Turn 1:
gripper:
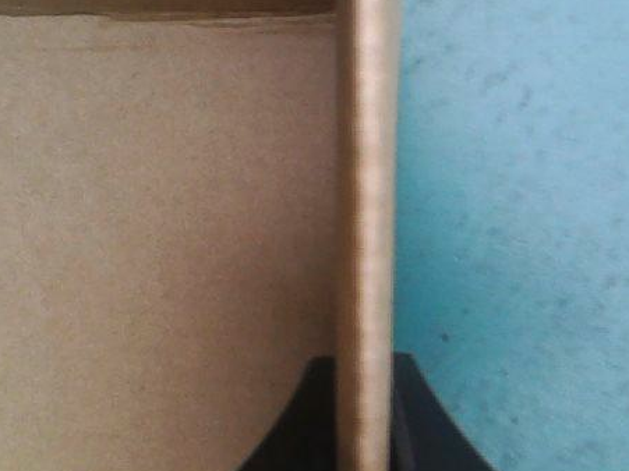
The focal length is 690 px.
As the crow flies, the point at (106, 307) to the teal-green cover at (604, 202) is 135 mm.
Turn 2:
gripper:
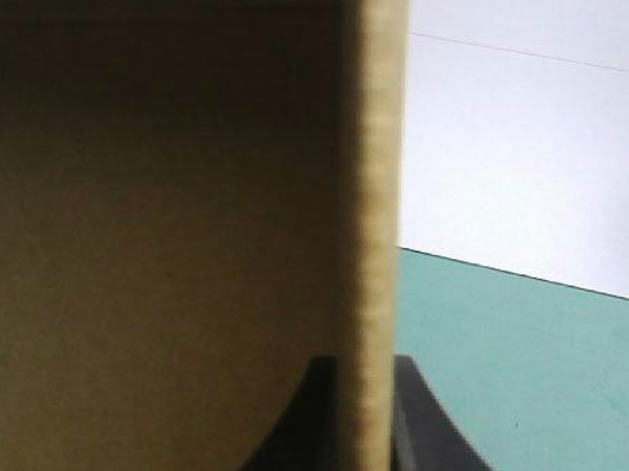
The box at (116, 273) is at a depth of 182 mm.
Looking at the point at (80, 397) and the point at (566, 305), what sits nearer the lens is the point at (80, 397).
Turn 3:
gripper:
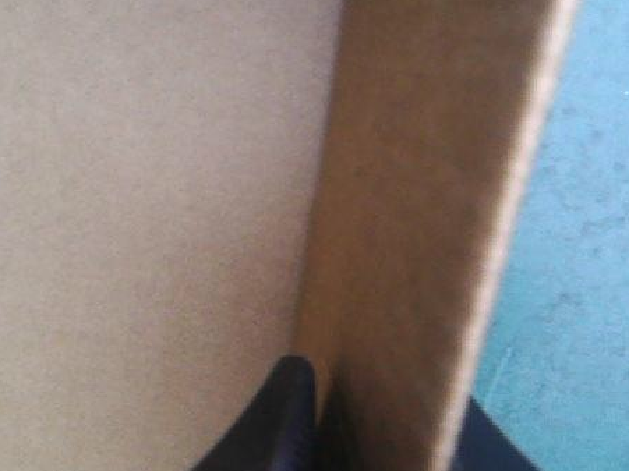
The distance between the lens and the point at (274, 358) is 186 mm.
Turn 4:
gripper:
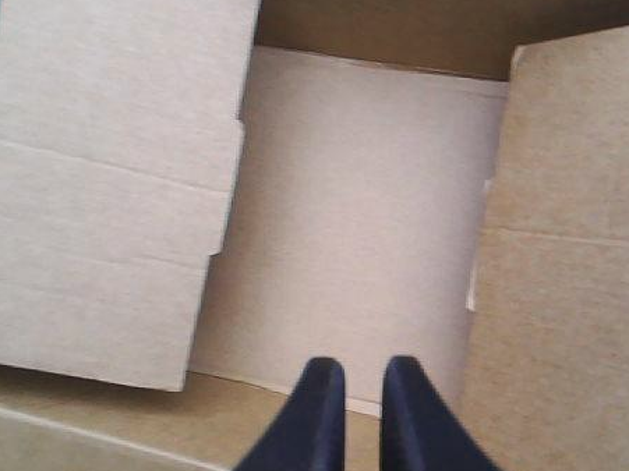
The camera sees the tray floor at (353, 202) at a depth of 367 mm.
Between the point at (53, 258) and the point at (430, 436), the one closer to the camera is the point at (430, 436).
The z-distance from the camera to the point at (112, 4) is 275 mm.
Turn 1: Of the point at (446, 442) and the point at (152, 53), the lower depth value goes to the point at (446, 442).
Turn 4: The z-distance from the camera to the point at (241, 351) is 364 mm.
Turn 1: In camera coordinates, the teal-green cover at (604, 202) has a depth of 185 mm.
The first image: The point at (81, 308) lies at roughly 182 mm from the camera.
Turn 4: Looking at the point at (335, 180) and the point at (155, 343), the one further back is the point at (335, 180).
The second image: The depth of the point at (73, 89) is 182 mm.
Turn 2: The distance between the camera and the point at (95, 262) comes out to 183 mm.
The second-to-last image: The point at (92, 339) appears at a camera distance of 190 mm.
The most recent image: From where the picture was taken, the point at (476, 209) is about 353 mm away.
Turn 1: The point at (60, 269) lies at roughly 182 mm from the camera.
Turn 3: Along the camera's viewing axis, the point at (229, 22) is 181 mm out.
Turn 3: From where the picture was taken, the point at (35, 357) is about 190 mm away.
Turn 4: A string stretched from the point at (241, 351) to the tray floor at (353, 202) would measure 98 mm.
